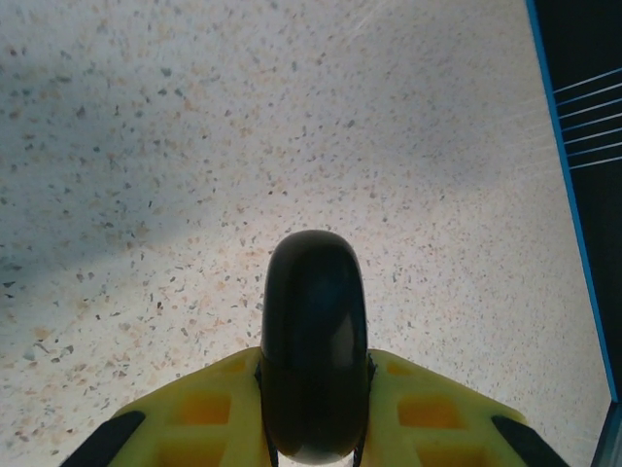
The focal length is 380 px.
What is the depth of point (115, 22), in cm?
14.1
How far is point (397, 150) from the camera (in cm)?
25.1
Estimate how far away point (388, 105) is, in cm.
25.1
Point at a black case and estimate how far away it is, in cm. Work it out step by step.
Pixel: (312, 320)
Edges: (260, 345), (366, 345)
Apparent size = 366 - 260 = 106 px
True size ≈ 2.0 cm
Distance from the camera = focal length · true size / apparent size = 380 · 2.0 / 106 = 7.2 cm
